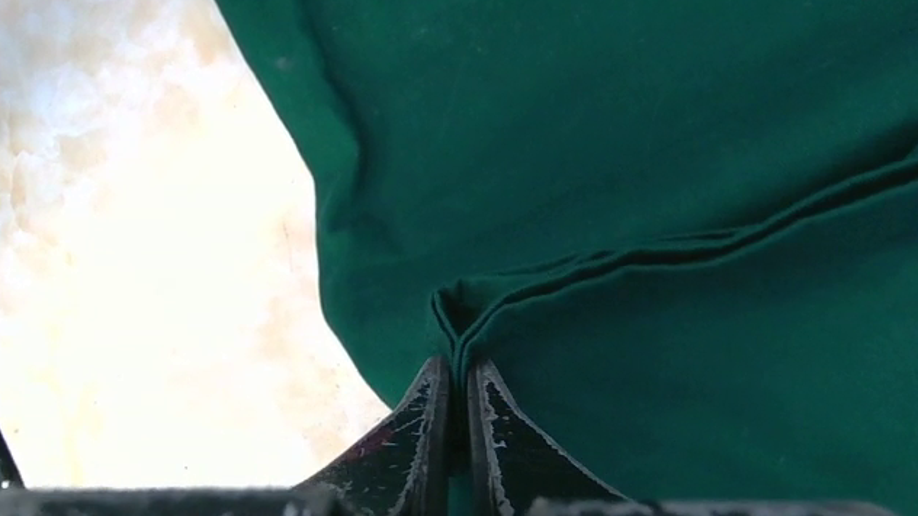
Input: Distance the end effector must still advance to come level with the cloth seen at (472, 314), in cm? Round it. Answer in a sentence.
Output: The along-axis distance from the fingertips to the cloth seen at (472, 314) works out to 3 centimeters.
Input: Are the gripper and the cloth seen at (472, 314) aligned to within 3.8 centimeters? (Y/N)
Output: Y.
